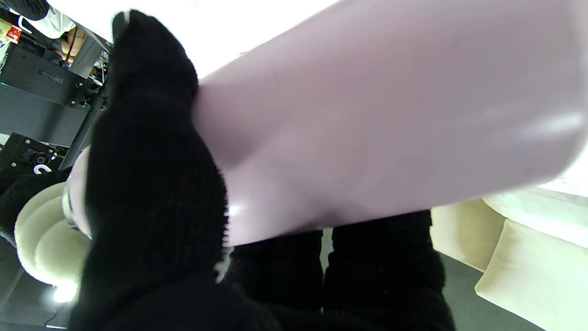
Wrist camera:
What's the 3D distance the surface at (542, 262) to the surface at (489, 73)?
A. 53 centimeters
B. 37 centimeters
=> A. 53 centimeters
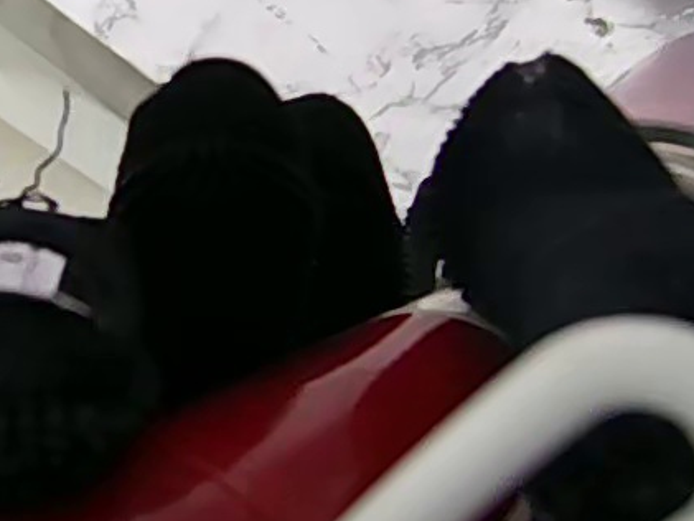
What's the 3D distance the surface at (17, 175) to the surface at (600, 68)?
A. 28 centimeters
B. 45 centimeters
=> B. 45 centimeters
